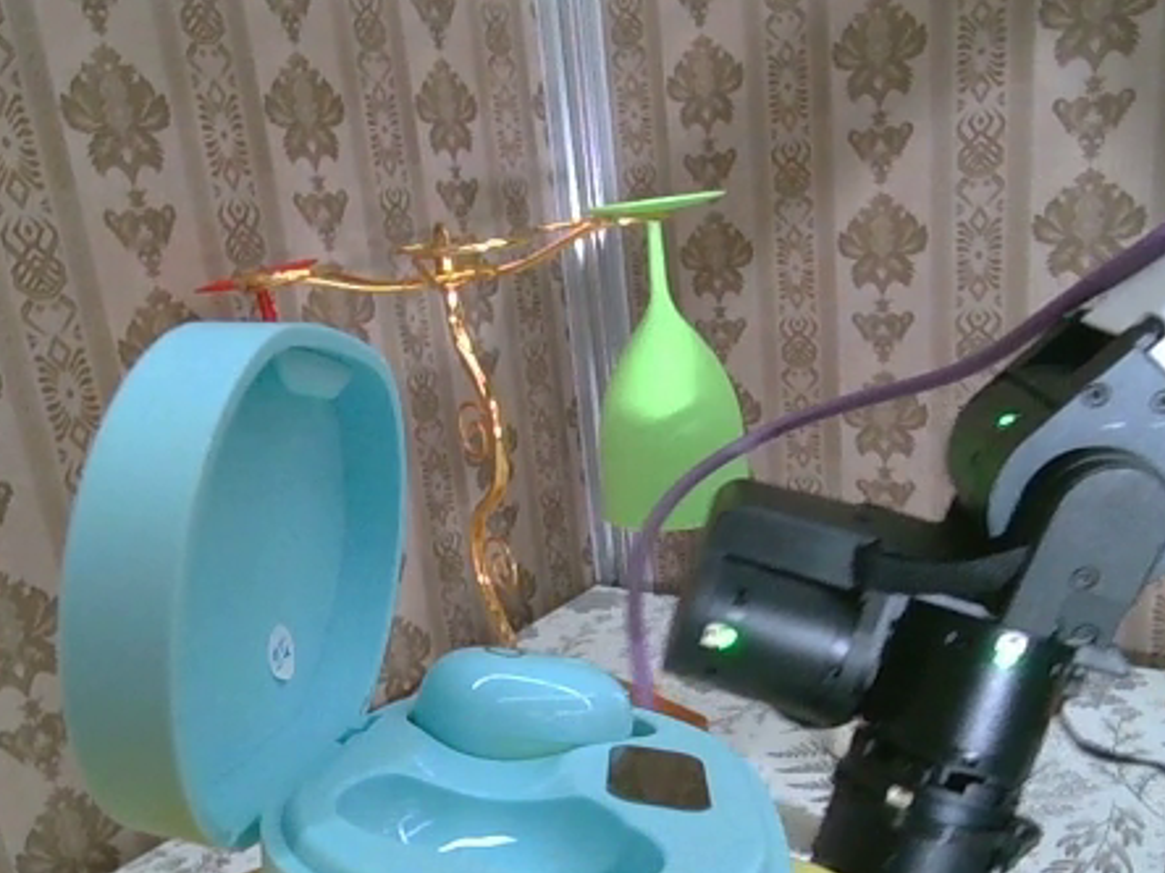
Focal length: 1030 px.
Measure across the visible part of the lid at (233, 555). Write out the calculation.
Real size ≈ 3.6 cm
Endpoints: (186, 836), (272, 324)
Apparent size = √((272 - 186)² + (836 - 324)²) = 519 px
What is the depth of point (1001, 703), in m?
0.311
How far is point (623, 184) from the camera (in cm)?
89.5
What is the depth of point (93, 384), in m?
0.596
